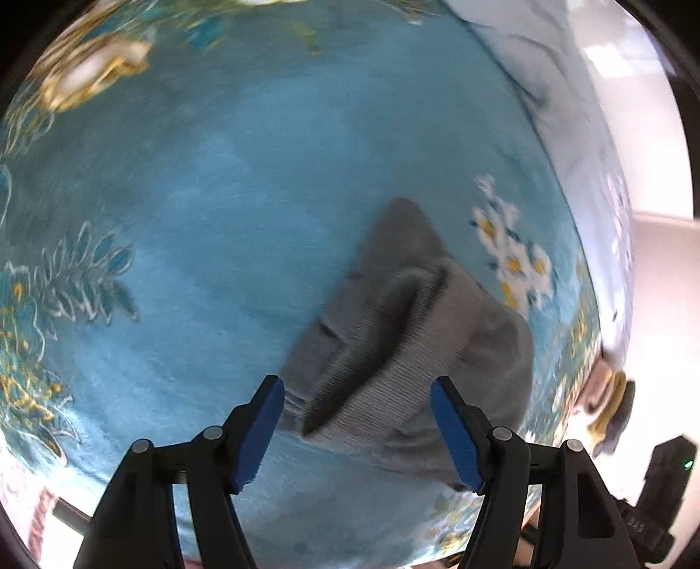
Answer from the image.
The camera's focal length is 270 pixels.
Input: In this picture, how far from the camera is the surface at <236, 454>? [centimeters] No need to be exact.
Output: 6 cm.
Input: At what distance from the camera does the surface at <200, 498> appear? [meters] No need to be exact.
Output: 0.04 m.
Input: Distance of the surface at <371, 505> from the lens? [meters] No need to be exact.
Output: 0.23 m.
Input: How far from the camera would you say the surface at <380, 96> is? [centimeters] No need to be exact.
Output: 17 cm.
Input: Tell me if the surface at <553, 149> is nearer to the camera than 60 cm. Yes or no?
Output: Yes.
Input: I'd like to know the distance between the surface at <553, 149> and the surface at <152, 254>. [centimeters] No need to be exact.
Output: 51 cm.
